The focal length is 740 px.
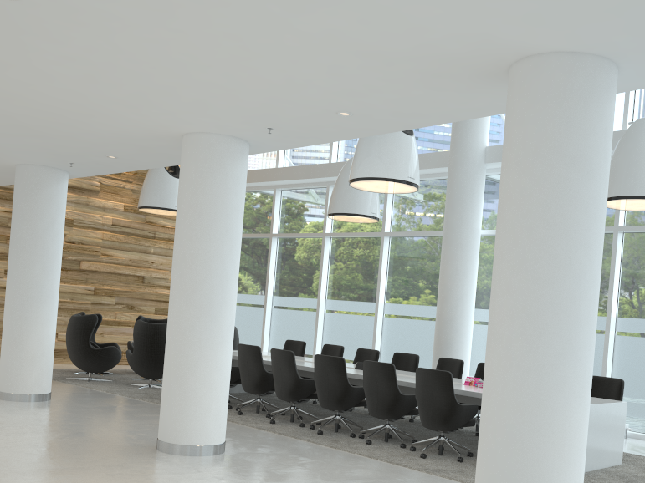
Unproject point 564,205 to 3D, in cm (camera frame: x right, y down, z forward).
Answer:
(141, -21, 432)

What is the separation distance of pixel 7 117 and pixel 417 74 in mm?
4362

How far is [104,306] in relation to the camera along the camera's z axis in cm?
1607

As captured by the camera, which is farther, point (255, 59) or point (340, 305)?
point (340, 305)

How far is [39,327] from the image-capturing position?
32.3 ft

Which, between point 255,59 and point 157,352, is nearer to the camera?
point 255,59

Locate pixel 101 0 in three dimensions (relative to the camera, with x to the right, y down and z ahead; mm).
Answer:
(-1229, -1336, 4364)

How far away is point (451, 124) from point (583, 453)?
1052 cm

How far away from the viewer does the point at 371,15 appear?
4.19 meters

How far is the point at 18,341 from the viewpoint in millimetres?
9742

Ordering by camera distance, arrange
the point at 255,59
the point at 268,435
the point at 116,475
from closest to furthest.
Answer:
1. the point at 255,59
2. the point at 116,475
3. the point at 268,435

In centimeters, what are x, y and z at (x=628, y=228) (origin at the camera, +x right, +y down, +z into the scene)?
(468, -20, 1124)

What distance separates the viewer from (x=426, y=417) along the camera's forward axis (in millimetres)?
7859

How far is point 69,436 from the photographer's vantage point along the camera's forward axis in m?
7.52

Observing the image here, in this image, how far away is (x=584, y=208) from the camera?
14.2 ft

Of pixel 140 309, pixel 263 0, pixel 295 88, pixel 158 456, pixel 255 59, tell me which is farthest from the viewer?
pixel 140 309

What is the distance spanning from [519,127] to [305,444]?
4824 mm

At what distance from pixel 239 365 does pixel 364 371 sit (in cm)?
229

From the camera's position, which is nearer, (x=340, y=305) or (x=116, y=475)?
(x=116, y=475)

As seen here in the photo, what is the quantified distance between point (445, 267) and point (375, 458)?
18.8 feet

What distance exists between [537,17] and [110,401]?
326 inches

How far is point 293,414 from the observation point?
374 inches

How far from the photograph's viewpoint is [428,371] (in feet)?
25.6
